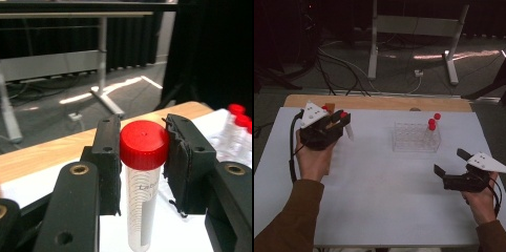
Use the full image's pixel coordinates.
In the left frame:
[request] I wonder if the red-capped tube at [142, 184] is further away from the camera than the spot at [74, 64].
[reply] Nope.
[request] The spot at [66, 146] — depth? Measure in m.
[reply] Roughly 0.478m.
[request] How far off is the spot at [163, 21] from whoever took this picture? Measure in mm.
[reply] 2536mm from the camera.
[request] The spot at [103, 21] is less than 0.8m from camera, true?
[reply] Nope.
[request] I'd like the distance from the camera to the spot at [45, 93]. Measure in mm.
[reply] It's 1909mm away.
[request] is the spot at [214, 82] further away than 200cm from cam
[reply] Nope.
